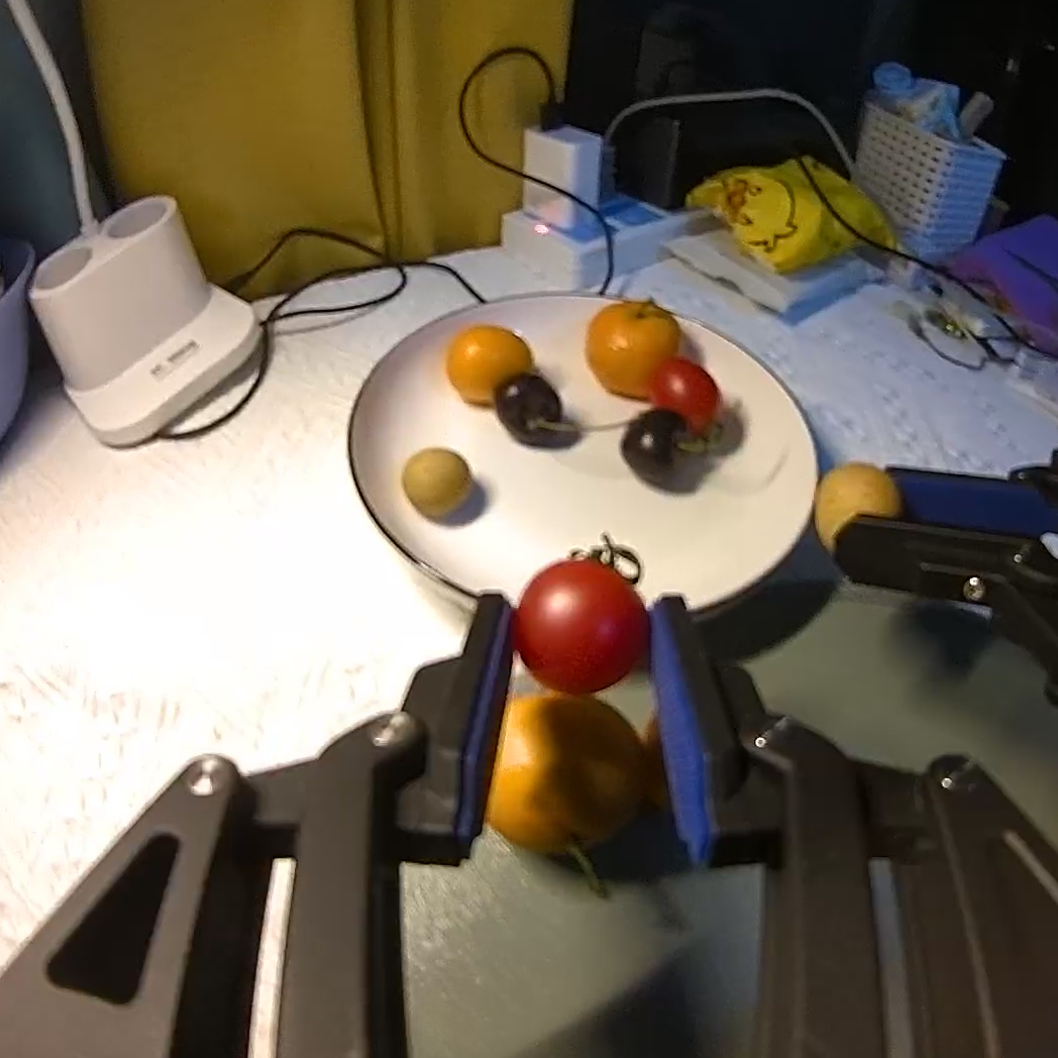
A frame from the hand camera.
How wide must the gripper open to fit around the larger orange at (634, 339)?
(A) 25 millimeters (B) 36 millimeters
B

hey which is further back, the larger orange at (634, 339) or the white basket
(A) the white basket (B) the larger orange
A

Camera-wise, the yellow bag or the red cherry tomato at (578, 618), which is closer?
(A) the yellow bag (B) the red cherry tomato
B

